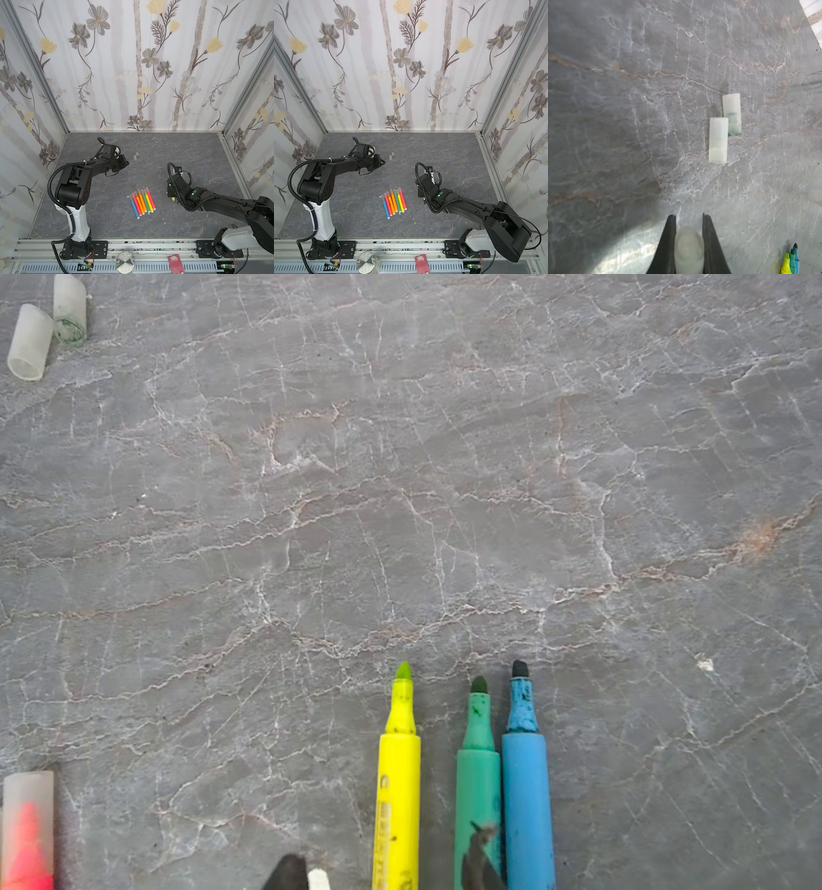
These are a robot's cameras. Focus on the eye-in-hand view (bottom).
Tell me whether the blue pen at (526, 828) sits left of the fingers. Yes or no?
No.

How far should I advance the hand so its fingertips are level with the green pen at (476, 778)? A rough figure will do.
Approximately 5 cm.

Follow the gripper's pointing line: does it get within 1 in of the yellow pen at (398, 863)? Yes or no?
No.

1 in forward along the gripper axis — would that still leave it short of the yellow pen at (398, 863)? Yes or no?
Yes.

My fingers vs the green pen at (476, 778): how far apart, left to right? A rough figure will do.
About 3 cm to the right.

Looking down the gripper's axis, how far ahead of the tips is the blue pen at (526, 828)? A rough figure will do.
Roughly 4 cm.

